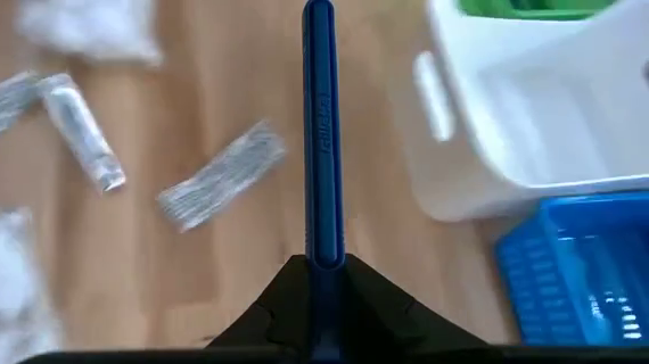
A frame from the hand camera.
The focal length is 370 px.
For the small shiny silvery tube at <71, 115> to get to the ribbed blue bin at <599, 234>, it must be dragged across the image to the right.
For the small shiny silvery tube versus the ribbed blue bin at <599, 234> in the camera frame, the vertical direction is up.
